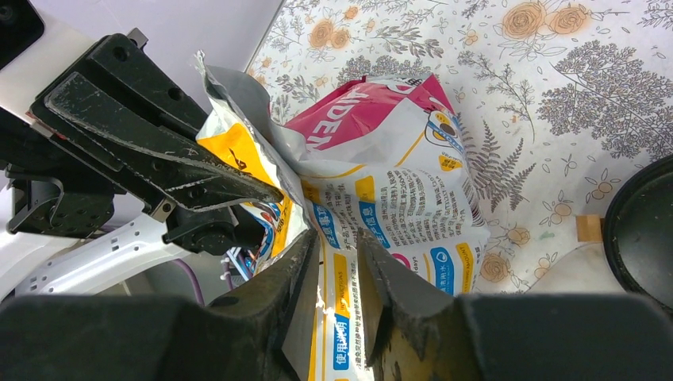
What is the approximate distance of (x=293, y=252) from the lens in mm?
115

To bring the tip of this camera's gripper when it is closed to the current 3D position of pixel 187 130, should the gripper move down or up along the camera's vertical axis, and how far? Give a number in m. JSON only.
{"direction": "up", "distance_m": 0.055}

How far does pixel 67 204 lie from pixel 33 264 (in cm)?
11.3

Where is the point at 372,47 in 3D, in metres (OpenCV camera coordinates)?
(0.044, -0.197, 0.458)

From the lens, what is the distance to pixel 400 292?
0.079 metres

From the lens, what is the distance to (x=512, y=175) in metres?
0.338

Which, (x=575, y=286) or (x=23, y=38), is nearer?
(x=23, y=38)

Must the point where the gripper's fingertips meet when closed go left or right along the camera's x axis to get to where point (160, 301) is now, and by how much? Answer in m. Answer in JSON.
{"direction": "left", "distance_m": 0.017}

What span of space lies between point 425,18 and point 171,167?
35.6 centimetres

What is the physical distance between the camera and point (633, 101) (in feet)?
0.953

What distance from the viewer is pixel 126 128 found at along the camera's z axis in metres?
0.177

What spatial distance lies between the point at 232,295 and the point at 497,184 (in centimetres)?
32.5

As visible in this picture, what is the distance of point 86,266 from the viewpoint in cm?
40.1

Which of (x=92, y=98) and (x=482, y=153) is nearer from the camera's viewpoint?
(x=92, y=98)

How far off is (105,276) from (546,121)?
0.516m

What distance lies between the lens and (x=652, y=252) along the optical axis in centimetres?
25.1

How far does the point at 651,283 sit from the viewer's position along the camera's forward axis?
0.820 ft

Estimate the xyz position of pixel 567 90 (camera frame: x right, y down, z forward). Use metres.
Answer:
(0.214, -0.098, 0.320)

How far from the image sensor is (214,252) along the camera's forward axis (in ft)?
1.469

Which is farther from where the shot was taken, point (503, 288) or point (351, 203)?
point (503, 288)

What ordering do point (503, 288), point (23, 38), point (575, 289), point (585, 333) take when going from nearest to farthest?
point (585, 333), point (23, 38), point (575, 289), point (503, 288)

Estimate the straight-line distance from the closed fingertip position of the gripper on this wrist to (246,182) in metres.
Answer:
0.069

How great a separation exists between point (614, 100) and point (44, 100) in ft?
1.346

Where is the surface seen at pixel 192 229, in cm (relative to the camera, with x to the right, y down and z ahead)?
(-17.1, 4.1, 39.8)

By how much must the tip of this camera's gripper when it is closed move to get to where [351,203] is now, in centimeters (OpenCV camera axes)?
(0.7, -1.4, 2.9)

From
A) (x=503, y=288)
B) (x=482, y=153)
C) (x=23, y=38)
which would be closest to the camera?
(x=23, y=38)

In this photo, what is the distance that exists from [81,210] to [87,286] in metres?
0.179
